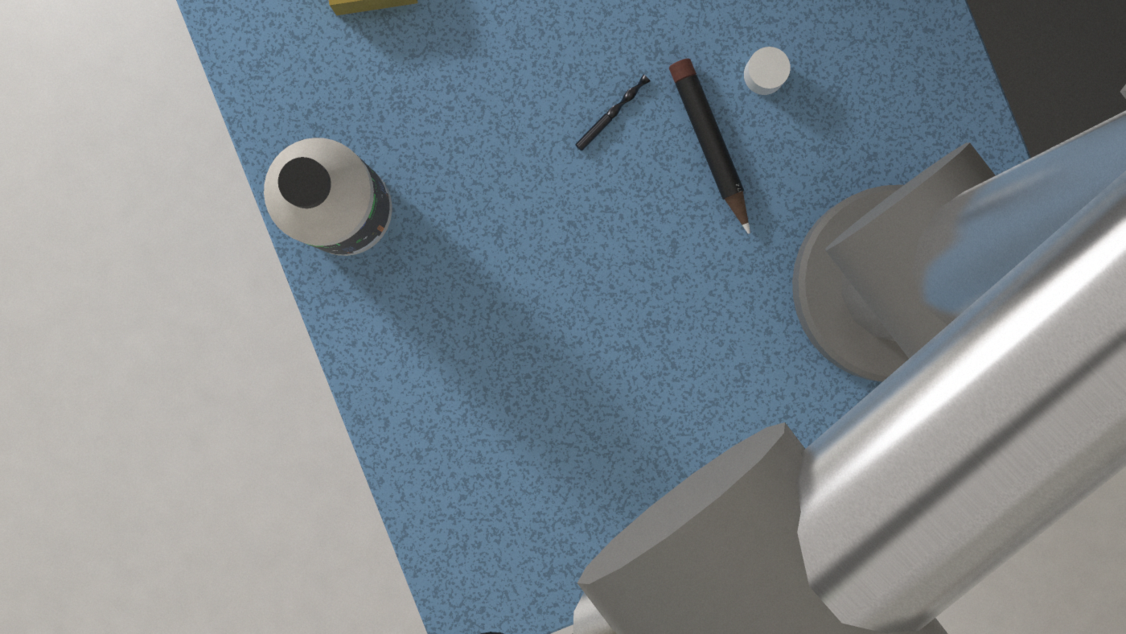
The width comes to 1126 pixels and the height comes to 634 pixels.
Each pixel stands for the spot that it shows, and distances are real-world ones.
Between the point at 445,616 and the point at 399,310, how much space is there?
0.221 meters

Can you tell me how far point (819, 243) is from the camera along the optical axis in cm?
99.6

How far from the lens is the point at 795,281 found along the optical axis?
1.014 meters

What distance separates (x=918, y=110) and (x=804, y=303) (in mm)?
169

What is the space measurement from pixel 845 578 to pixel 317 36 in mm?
653

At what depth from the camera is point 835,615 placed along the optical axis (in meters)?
0.529

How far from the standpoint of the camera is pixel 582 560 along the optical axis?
1.026 meters

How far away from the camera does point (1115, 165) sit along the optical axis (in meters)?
0.581

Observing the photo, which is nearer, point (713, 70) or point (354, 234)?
point (354, 234)

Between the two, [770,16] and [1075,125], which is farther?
[1075,125]

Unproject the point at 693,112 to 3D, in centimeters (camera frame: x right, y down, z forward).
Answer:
(9.3, -14.5, 101.8)

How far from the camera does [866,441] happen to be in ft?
1.738

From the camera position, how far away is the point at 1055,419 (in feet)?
1.631

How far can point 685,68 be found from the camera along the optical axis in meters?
1.017

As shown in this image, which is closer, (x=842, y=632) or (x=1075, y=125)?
(x=842, y=632)

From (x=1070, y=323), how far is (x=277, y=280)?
151.9 centimetres

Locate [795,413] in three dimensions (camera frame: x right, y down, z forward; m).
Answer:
(0.166, 0.069, 1.028)
